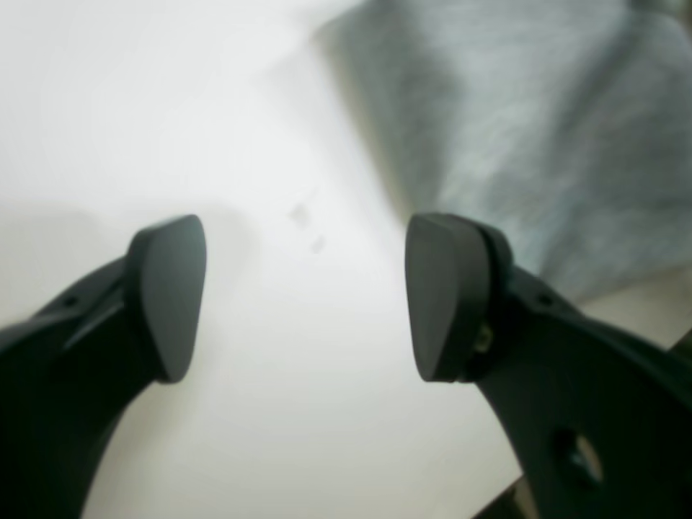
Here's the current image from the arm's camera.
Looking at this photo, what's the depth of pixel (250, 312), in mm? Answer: Pixel (250, 312) sits about 179 millimetres away.
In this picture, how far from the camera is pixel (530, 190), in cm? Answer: Depth: 19.9 centimetres.
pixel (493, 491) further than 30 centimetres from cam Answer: No
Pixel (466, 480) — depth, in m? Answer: Around 0.214 metres.
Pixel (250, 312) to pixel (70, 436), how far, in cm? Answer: Somewhere around 11.6 centimetres.
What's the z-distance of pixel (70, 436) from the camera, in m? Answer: Depth: 0.063 metres.
